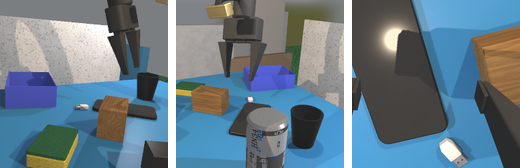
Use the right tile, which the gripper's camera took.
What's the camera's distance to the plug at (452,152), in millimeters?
280 millimeters

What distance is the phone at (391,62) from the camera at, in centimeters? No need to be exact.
25 centimeters

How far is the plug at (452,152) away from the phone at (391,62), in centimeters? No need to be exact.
11 centimeters

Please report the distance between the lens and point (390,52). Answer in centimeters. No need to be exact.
25 centimeters

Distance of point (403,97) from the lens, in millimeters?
263 millimeters

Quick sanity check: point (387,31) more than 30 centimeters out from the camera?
no

